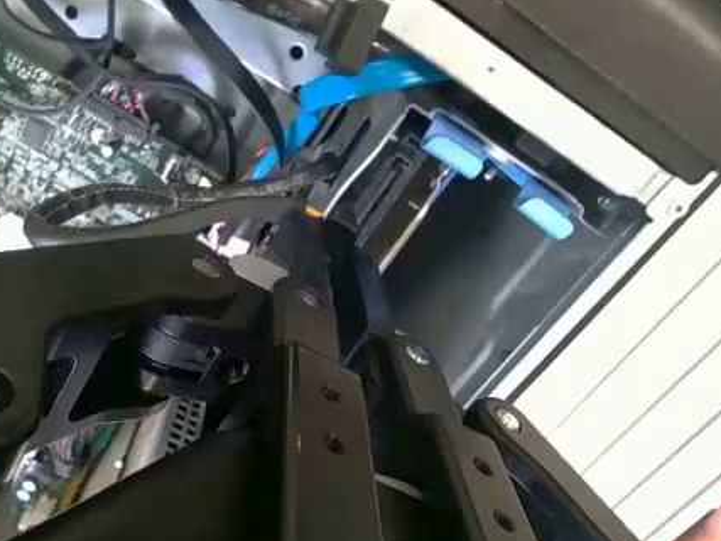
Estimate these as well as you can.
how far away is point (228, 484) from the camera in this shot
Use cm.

About 7.9 cm

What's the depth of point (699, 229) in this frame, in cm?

About 35.9 cm

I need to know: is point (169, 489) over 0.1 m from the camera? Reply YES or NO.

NO

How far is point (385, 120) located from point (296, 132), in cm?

About 5.0 cm

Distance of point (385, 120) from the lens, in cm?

About 18.5 cm

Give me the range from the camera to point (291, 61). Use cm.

About 22.0 cm

